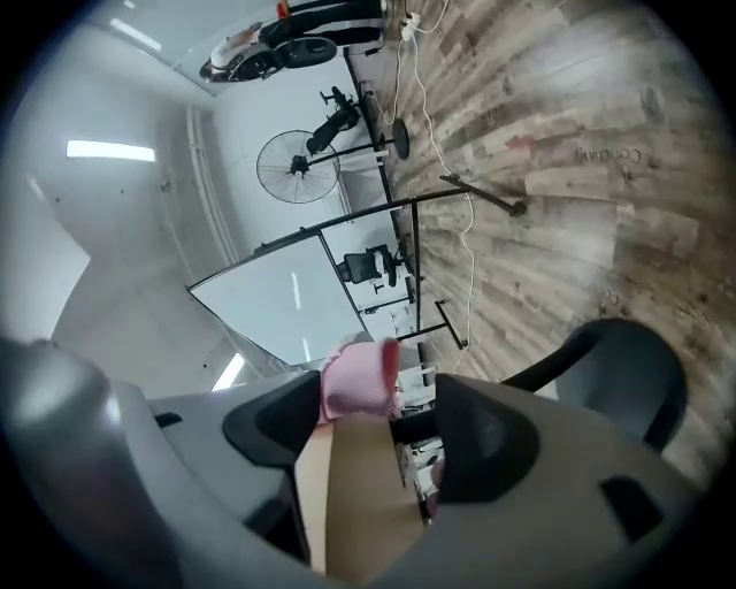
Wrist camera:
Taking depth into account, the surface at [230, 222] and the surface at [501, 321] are thirteen feet apart.
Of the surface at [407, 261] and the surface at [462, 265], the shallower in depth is the surface at [462, 265].
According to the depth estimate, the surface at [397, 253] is nine feet from the camera.
